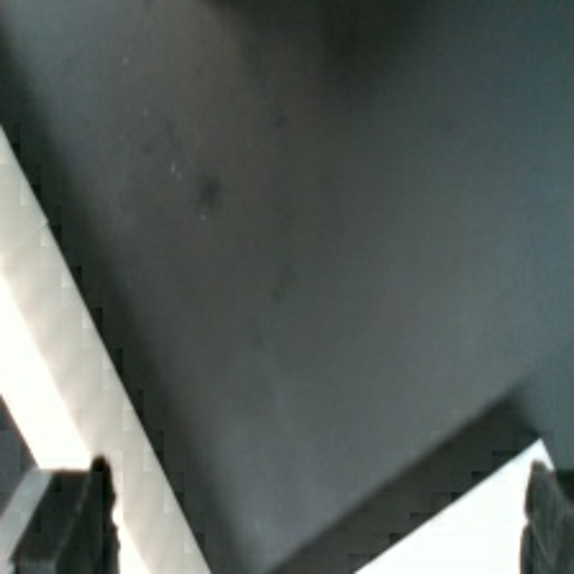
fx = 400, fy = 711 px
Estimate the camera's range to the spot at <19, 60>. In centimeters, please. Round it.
16 centimeters

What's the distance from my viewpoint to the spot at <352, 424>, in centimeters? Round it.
17 centimeters

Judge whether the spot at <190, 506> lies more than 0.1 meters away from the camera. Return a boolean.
True

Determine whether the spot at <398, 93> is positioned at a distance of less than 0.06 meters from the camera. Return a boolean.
False

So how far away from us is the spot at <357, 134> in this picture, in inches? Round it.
6 inches

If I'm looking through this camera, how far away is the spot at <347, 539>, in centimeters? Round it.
19 centimeters

